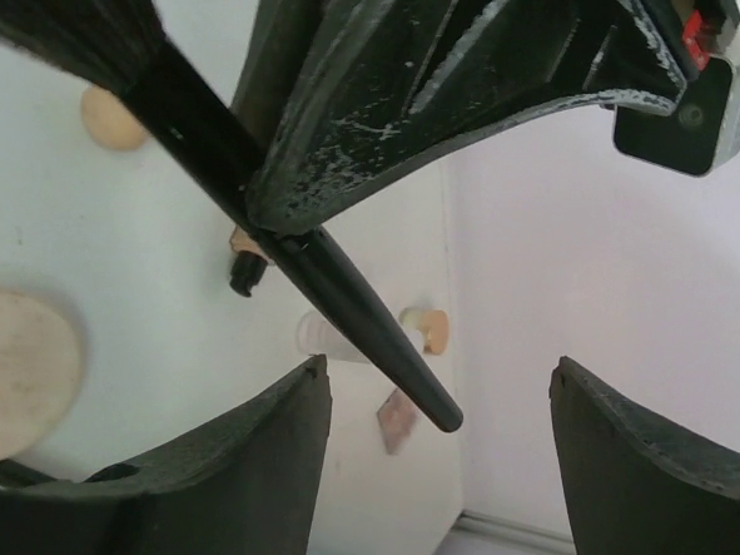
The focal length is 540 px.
**quick check: the big black brush at pixel (100, 38) left or right of the tool tip**
Left

